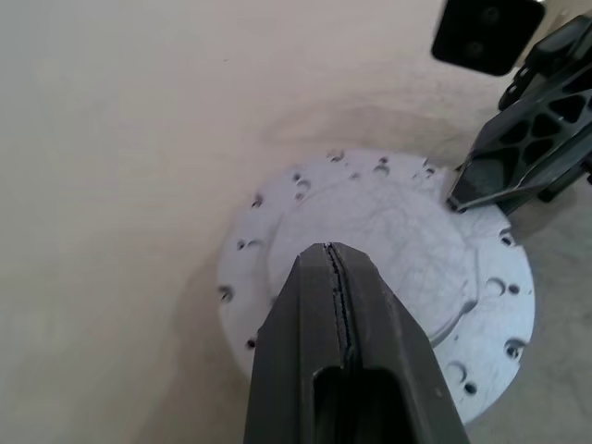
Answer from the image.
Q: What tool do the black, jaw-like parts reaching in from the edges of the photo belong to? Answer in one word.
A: Gripper
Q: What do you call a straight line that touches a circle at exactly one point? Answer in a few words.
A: A tangent line
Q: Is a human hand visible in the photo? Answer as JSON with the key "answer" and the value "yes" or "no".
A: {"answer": "no"}
Q: How far does the lid @ x=388, y=251 sit from the surface at x=374, y=161?
A: roughly 4.1 cm
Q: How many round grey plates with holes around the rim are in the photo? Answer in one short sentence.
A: There is one round grey plate.
